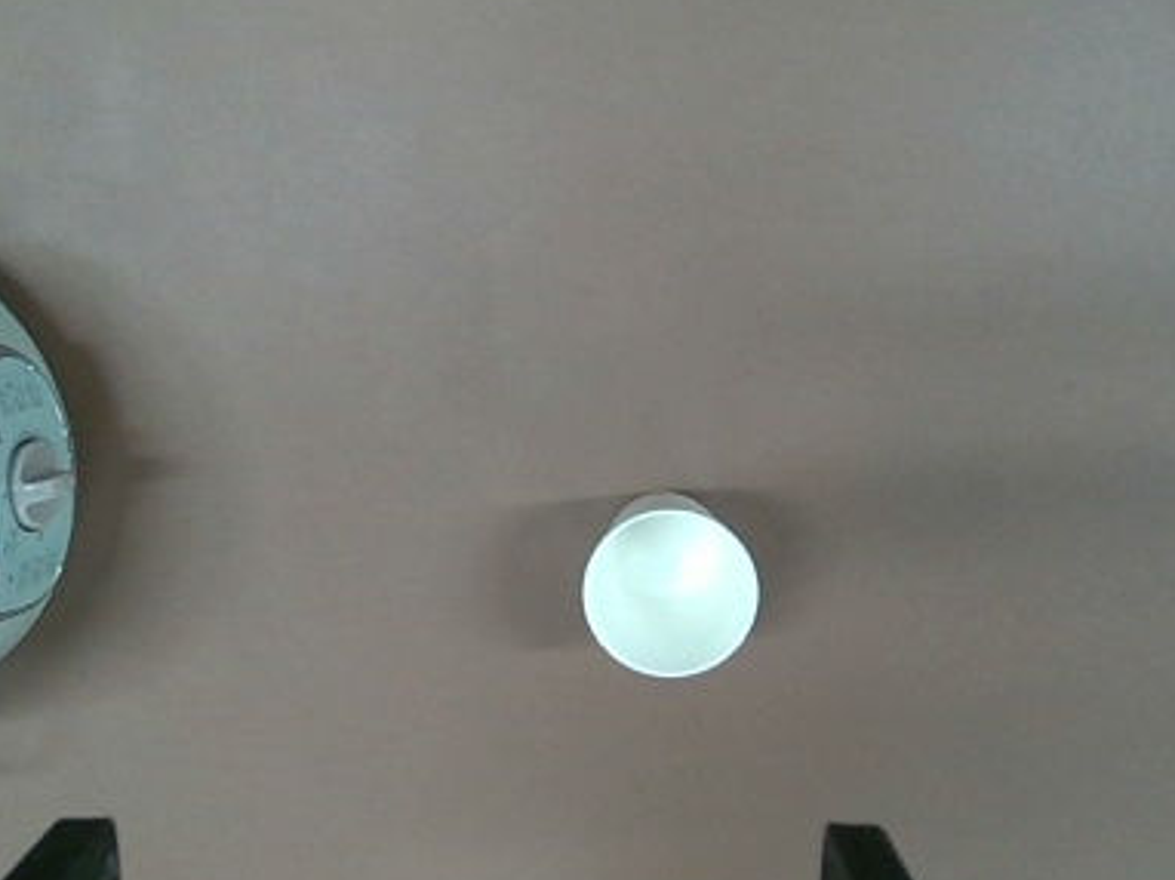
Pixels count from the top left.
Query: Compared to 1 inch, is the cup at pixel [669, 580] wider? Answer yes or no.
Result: Yes
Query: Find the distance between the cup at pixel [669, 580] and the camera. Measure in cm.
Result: 51.8
